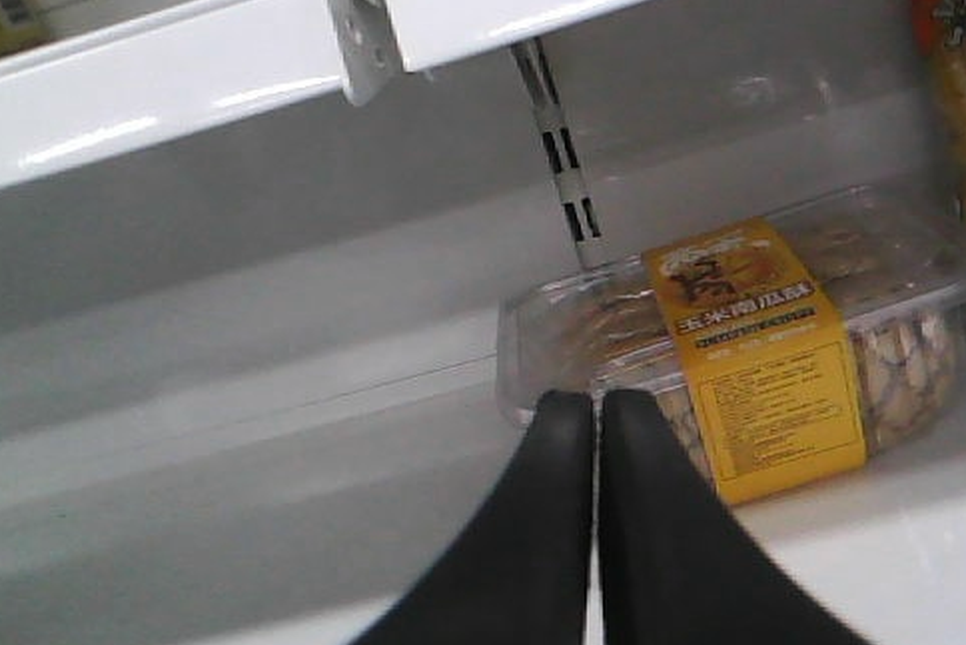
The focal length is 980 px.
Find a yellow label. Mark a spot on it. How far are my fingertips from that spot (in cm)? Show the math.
Where the fingertips would meet: pixel (593, 465), depth ≈ 12.0 cm
Yellow label: pixel (759, 336), depth ≈ 43.6 cm
Forward = object depth - fingertip depth = 43.6 - 12.0 = 31.6 cm
Right of the fingertips ≈ 7.4 cm
Down from the fingertips ≈ 2.1 cm
Straight-line distance = sqrt(forward^2 + right^2 + down^2) = sqrt(31.6^2 + 7.4^2 + 2.1^2) = 32.5 cm
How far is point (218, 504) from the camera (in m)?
0.649
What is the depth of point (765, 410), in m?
0.446
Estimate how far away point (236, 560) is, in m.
0.581
